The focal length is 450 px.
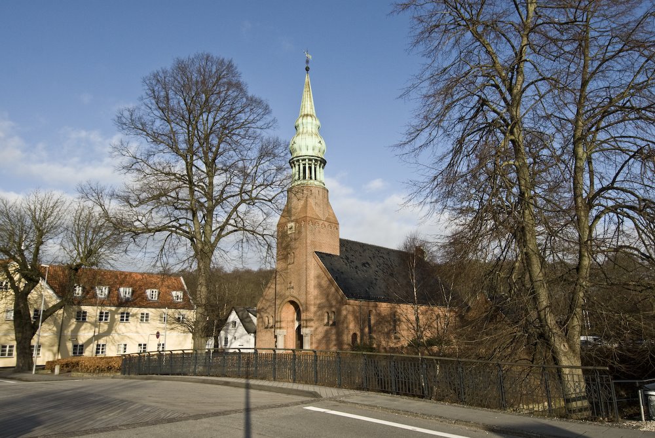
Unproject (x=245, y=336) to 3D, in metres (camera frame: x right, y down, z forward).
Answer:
(-8.80, 12.56, 48.44)

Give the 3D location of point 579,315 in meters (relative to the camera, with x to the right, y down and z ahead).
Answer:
(5.80, 2.22, 10.41)

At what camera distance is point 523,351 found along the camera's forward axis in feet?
35.4

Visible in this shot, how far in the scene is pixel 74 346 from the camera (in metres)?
38.3

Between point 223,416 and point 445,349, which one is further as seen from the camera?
point 445,349

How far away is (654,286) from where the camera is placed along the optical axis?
959 cm

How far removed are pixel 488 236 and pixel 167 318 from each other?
132ft

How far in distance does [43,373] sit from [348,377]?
23.9 metres

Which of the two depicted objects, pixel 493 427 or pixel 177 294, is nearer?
pixel 493 427

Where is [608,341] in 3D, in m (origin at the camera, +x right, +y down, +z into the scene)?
(7.01, 3.06, 11.30)

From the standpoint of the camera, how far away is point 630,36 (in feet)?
33.0

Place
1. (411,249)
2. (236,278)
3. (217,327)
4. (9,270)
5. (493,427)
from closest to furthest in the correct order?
1. (493,427)
2. (9,270)
3. (411,249)
4. (217,327)
5. (236,278)

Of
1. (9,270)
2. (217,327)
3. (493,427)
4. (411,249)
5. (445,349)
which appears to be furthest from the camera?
(217,327)

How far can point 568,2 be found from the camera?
10.4 meters

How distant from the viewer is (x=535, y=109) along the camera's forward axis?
10.9m

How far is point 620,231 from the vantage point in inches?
406

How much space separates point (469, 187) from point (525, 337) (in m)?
3.71

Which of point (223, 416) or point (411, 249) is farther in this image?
point (411, 249)

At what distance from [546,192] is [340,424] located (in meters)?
6.57

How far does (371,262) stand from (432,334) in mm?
7223

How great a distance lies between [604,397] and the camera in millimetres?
8367

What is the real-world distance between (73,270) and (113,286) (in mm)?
13986

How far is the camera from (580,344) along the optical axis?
36.1 ft
